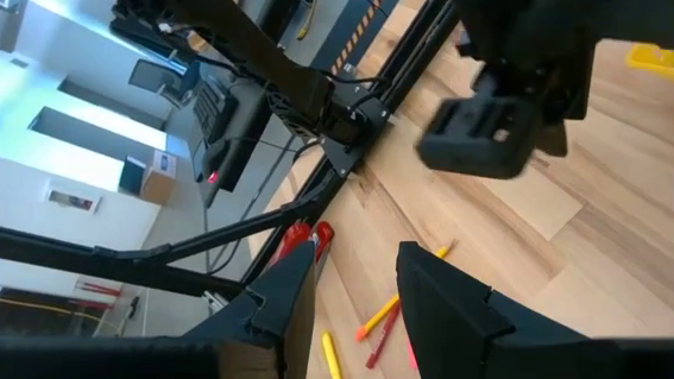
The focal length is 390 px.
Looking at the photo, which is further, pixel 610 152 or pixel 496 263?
pixel 496 263

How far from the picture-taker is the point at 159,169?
5179 mm

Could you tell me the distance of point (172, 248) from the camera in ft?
1.978

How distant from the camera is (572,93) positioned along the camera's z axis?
0.668 ft

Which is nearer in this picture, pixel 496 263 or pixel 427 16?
pixel 496 263

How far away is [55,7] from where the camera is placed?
15.066ft

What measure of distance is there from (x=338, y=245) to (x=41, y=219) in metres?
5.696

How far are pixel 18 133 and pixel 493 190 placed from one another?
231.59 inches

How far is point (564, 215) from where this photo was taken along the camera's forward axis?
0.343 m

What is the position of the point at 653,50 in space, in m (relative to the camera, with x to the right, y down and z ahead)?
(0.232, -0.102, 0.289)

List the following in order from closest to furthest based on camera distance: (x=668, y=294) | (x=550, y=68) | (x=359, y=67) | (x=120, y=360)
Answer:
(x=120, y=360) → (x=550, y=68) → (x=668, y=294) → (x=359, y=67)

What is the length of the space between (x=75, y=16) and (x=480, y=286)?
19.985ft

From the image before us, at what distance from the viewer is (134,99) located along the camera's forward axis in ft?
17.507

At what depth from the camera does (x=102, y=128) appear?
200.85 inches

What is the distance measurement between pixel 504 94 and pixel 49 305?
5954 mm

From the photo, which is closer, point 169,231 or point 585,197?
point 585,197

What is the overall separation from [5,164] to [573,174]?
5857 mm

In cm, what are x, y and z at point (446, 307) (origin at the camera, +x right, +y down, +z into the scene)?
(2.1, 2.3, 7.5)

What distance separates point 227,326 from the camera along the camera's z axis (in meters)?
0.060

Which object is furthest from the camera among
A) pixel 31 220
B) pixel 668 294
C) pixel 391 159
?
pixel 31 220

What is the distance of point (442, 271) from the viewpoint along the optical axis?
0.086 meters

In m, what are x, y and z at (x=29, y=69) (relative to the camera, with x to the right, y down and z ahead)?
(-4.006, -1.563, 4.824)

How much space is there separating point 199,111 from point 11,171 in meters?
4.724
